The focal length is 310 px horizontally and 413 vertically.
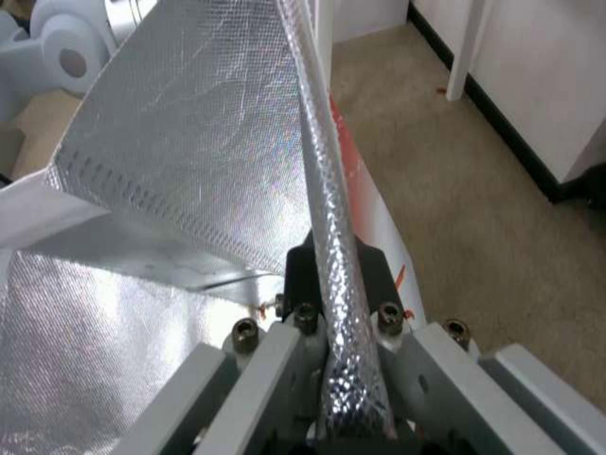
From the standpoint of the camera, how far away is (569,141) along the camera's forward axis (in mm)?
830

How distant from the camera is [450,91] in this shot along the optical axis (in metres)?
1.147

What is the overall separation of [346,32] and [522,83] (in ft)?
2.443

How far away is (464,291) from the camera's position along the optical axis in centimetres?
80.2

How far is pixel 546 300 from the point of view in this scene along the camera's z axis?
774 millimetres

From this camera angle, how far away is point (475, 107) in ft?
3.707

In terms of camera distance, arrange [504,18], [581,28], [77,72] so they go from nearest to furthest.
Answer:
1. [77,72]
2. [581,28]
3. [504,18]

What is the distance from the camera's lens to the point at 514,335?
0.738m

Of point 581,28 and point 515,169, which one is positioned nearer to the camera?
point 581,28

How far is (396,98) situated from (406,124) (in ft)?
0.399

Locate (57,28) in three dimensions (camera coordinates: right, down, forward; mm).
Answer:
(-256, -155, 313)

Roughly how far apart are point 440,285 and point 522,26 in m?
0.630

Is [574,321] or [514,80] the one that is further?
[514,80]

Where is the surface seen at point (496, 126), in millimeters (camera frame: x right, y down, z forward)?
(674, -266, 1063)

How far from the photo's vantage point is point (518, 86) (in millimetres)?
949

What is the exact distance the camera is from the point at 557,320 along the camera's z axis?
2.456 feet

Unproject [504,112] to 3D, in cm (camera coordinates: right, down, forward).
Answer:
(67.7, -29.1, 102.3)

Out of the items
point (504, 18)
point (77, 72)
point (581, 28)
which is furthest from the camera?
point (504, 18)

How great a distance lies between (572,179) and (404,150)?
0.477 meters

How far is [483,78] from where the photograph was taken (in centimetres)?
108.2

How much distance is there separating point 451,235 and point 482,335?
0.761 ft

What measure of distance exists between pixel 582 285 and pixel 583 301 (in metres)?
0.036

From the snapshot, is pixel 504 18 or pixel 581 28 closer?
pixel 581 28
